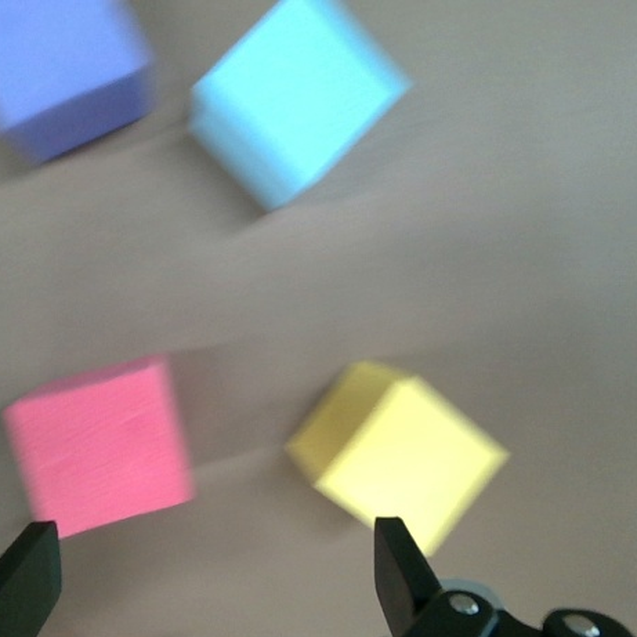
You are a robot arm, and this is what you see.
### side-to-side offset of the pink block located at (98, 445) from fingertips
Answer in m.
Left 0.05 m.

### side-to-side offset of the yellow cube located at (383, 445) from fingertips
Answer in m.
Right 0.07 m.

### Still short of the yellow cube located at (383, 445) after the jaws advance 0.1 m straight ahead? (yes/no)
No.

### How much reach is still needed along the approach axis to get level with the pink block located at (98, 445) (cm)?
Approximately 6 cm.

